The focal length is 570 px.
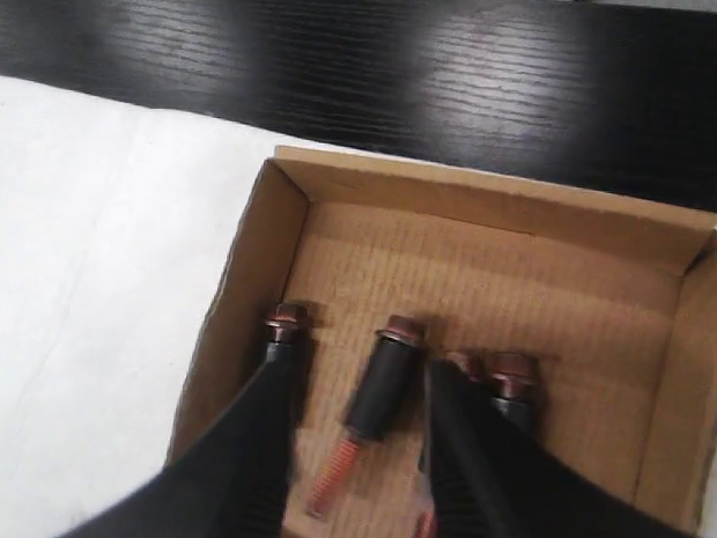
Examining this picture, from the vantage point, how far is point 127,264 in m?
0.28

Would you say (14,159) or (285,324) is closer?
(285,324)

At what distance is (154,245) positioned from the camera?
280 millimetres

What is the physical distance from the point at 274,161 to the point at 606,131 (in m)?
0.13

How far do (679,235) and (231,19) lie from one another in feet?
0.77

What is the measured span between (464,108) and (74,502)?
0.25 m

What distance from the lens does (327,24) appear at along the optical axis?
0.27 m

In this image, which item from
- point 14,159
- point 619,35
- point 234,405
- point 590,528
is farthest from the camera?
point 14,159

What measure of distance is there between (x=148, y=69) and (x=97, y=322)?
136mm

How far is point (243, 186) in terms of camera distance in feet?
0.88

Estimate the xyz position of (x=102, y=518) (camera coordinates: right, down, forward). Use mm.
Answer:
(-29, 28, 66)

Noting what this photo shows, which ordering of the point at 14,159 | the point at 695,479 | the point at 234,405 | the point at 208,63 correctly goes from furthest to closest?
the point at 14,159 → the point at 208,63 → the point at 695,479 → the point at 234,405

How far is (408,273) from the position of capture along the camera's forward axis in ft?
0.77

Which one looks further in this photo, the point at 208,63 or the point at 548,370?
the point at 208,63

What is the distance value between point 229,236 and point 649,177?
18.0 cm

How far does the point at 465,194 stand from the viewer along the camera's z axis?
0.666 ft

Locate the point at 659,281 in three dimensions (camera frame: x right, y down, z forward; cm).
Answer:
(10.7, 0.4, 20.3)

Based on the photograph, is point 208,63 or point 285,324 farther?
point 208,63

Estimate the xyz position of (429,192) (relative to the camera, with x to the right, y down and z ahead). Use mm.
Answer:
(27, -29, 211)

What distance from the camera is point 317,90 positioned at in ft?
0.88

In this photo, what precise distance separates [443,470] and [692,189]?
0.16 m

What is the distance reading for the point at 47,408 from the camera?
0.28 metres

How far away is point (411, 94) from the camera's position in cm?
25.1
